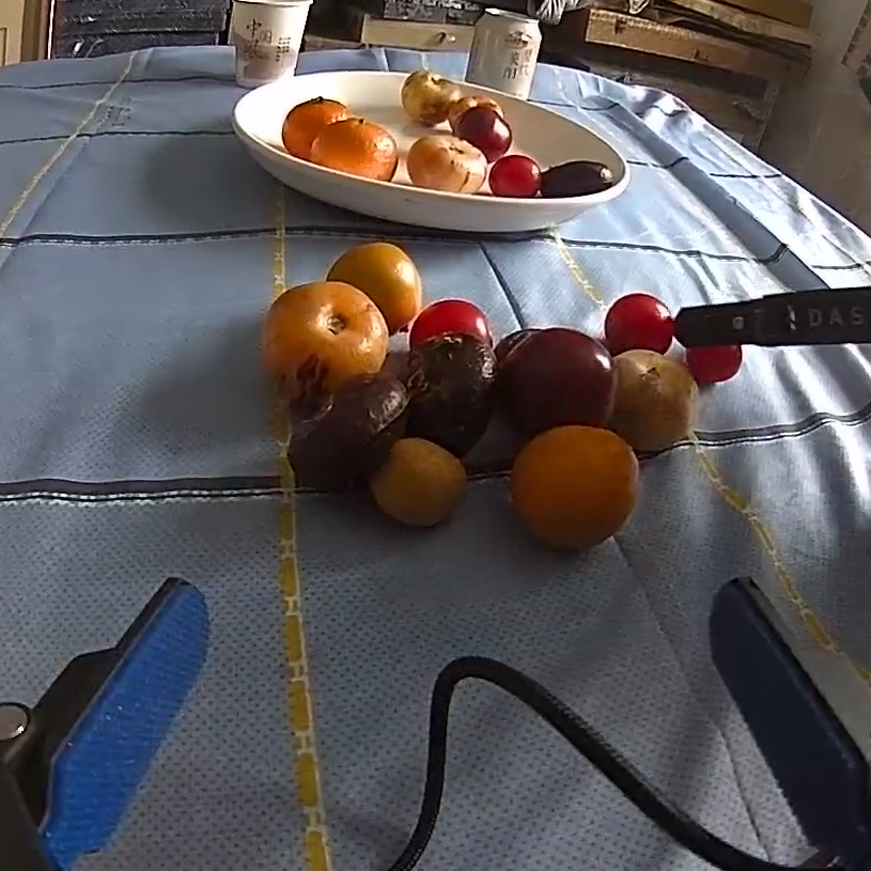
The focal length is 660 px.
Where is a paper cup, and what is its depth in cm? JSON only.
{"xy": [267, 25], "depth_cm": 48.1}
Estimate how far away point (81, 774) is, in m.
0.063
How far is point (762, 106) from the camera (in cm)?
158.8
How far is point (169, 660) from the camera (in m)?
0.095
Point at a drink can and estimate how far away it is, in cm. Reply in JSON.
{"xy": [506, 39], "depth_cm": 55.1}
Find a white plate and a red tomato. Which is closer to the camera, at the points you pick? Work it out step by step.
White plate: at (547, 135), depth ≈ 46.6 cm
Red tomato: at (636, 324), depth ≈ 27.0 cm
Depths: 27.0 < 46.6
Closer: red tomato
